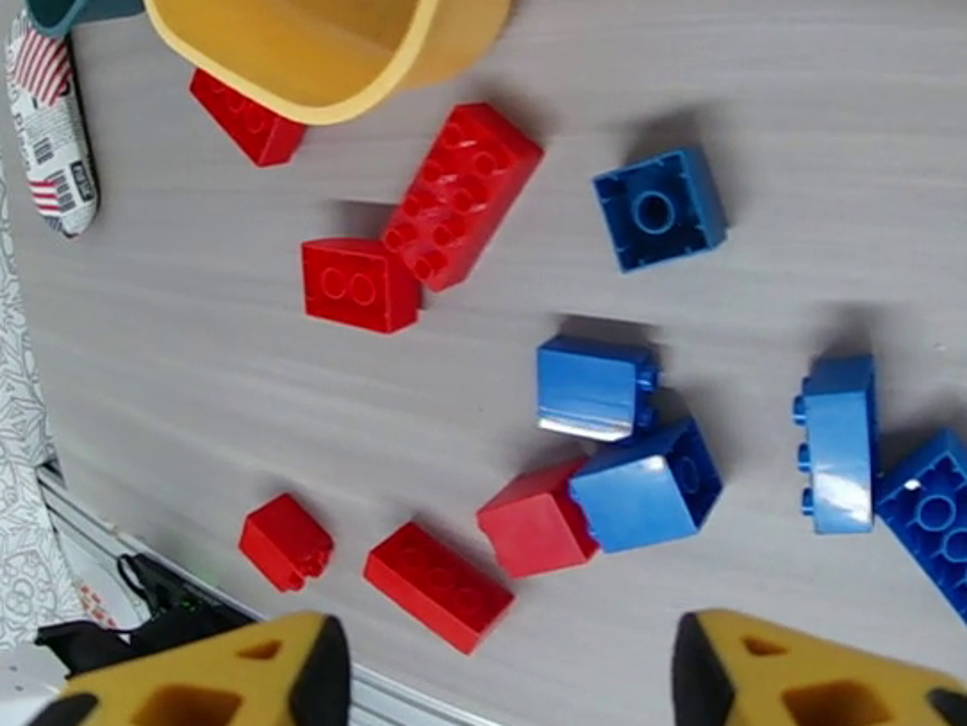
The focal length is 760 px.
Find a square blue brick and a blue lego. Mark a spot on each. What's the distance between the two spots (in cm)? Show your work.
Square blue brick: pixel (595, 387), depth ~ 25.8 cm
Blue lego: pixel (664, 214), depth ~ 23.2 cm
Difference in the image plane ~ 6.0 cm
Depth difference = 25.8 - 23.2 = 2.6 cm
Distance = sqrt(difference in the image plane**2 + depth difference**2) = sqrt(6.0**2 + 2.6**2) = 6.5 cm
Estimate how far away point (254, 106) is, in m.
0.304
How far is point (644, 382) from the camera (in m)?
0.251
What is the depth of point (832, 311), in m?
0.224
